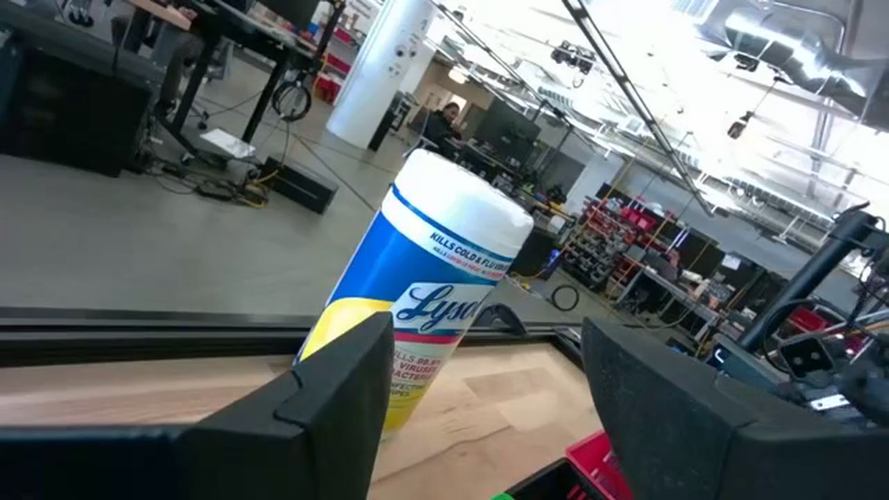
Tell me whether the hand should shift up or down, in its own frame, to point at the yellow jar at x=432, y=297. Down
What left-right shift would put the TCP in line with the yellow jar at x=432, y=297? Left by 2.1 cm
